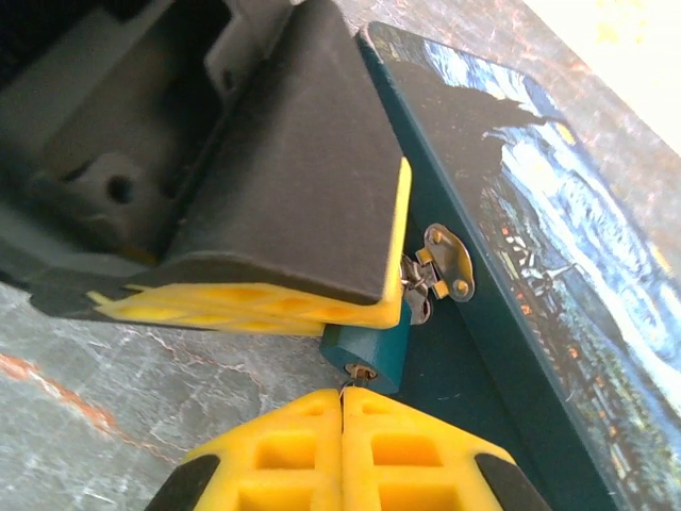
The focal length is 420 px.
Operator: What's the depth of the spot at pixel (x=2, y=290) in this frame?
Robot: 150 millimetres.
Operator: Please tell me whether the spot at pixel (x=618, y=409) or the spot at pixel (x=568, y=246) is farther from the camera.
Robot: The spot at pixel (x=568, y=246).
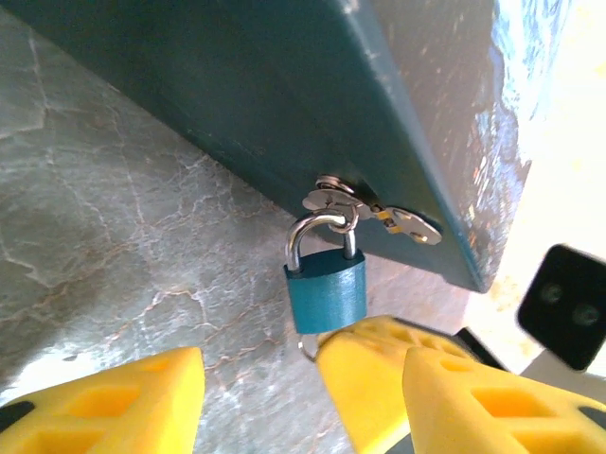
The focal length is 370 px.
Operator: What's the depth of the spot at pixel (x=45, y=267) in this frame?
Robot: 87 millimetres.
Operator: Please tell me whether the spot at pixel (x=213, y=170) or the spot at pixel (x=521, y=429) is farther from the camera.
Robot: The spot at pixel (x=213, y=170).
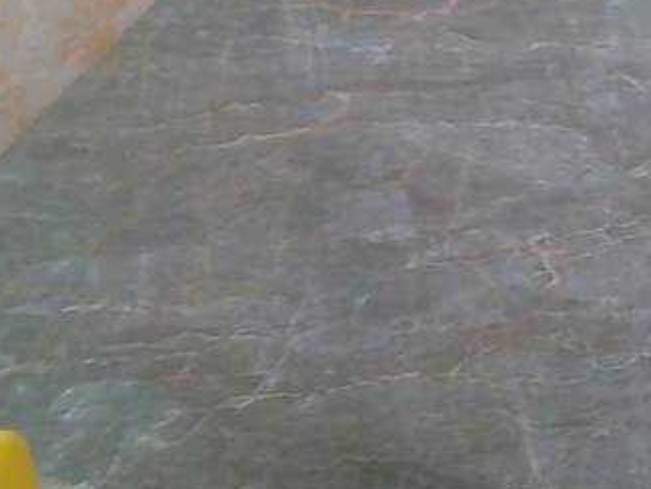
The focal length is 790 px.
Operator: What's the depth of the spot at pixel (x=251, y=349) in this frame?
Robot: 256 millimetres.
Operator: Please tell me whether the spot at pixel (x=643, y=171) or the spot at pixel (x=169, y=127) is farther from the camera.
Robot: The spot at pixel (x=169, y=127).
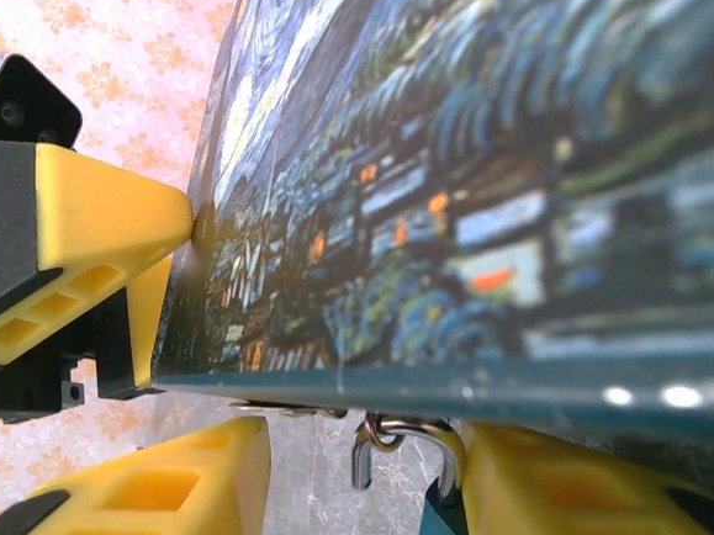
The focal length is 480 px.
Operator: What's the depth of the spot at pixel (x=338, y=342) in this frame?
Robot: 41 millimetres.
Operator: Please tell me whether the spot at pixel (x=143, y=93) or the spot at pixel (x=121, y=335) is farther from the camera.
Robot: The spot at pixel (x=143, y=93).
